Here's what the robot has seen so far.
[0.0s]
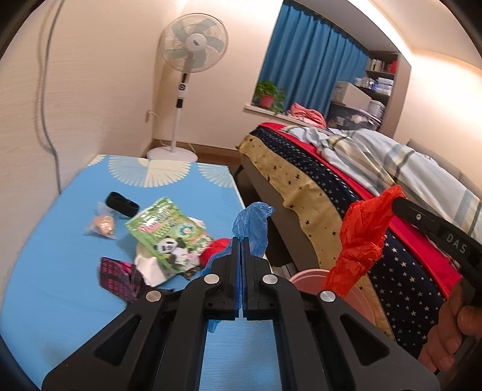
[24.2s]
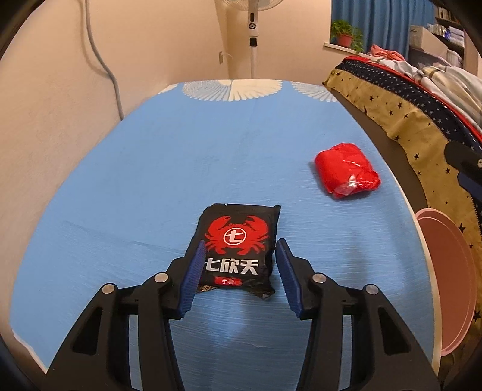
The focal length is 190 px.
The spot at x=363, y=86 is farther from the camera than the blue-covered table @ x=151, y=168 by 33.7cm.
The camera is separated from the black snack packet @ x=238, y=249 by 12.3cm.
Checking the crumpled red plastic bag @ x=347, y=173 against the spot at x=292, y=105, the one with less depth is the crumpled red plastic bag @ x=347, y=173.
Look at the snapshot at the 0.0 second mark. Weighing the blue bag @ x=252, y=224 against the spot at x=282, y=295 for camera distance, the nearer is the spot at x=282, y=295.
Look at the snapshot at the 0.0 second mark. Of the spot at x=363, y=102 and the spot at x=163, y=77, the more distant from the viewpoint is the spot at x=363, y=102.
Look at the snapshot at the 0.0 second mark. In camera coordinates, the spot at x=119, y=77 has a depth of 46.8cm.
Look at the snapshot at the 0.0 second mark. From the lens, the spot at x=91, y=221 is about 26.7cm away.
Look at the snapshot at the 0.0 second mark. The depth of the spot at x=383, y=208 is 15.2cm.
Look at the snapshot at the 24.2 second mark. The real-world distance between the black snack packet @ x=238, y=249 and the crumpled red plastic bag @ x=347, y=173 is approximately 12.9cm.
